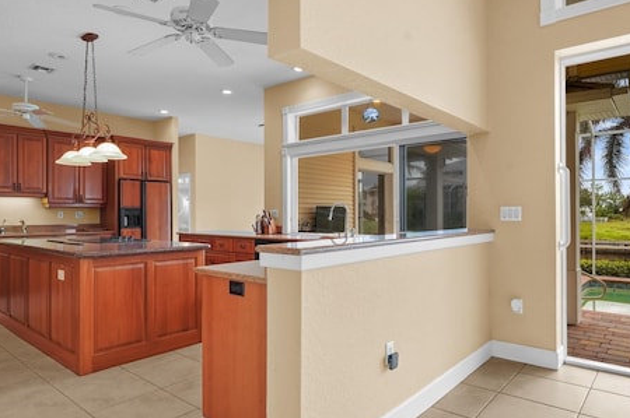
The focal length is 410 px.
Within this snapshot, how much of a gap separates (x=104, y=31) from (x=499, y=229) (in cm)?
445

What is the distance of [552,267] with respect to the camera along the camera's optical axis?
3.05 meters

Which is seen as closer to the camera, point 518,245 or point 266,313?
point 266,313

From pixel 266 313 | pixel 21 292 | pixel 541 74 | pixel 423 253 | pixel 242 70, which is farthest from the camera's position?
pixel 242 70

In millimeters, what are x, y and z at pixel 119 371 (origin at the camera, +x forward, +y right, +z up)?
(3233, -1497, -1251)

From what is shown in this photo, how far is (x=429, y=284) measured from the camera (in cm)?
255

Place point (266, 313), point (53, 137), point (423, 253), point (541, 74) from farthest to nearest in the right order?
1. point (53, 137)
2. point (541, 74)
3. point (423, 253)
4. point (266, 313)

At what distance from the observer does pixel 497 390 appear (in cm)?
270

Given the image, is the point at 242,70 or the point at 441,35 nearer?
the point at 441,35

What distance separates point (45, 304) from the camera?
369cm

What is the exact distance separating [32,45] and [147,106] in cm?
280

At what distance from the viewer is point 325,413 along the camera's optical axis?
5.97 feet

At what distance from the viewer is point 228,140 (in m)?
10.8

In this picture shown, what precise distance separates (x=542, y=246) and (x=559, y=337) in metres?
0.72

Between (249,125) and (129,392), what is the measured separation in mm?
6982

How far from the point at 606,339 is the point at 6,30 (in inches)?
271

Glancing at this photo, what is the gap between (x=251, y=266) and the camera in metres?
2.30

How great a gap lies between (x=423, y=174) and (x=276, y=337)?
3633 mm

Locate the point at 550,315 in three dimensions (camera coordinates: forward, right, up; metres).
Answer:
(3.06, 1.80, -0.81)

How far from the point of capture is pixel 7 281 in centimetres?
449

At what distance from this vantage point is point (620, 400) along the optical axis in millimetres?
2538

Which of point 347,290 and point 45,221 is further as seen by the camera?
point 45,221

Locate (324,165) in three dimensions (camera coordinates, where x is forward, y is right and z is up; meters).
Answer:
(6.55, 0.16, 0.69)
